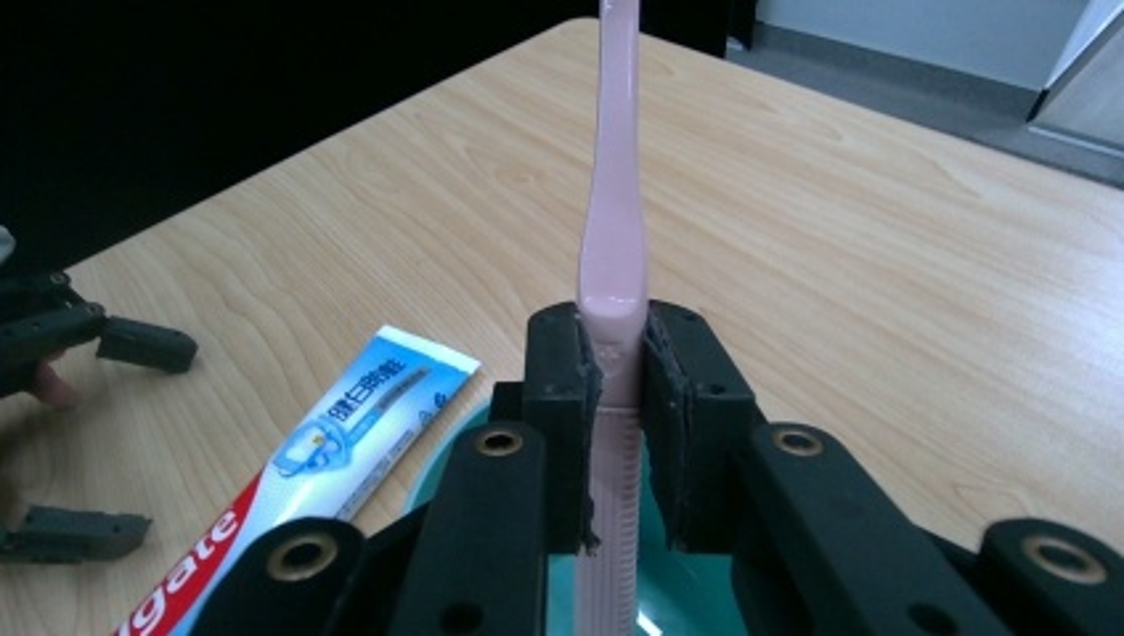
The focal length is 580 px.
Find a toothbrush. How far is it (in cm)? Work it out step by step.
Location: (597, 295)
Edge pixels: (581, 317), (645, 318)
Span in pixels = √((645 − 581)² + (318 − 317)²) = 64 px
True span ≈ 1.0 cm
Distance = focal length × true span / span in pixels = 580 × 1.0 / 64 = 9.1 cm
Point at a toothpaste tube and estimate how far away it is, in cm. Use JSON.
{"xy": [330, 465], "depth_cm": 22.7}
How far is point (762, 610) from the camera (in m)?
0.068
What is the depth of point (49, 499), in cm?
26.4
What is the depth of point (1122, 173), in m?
1.144
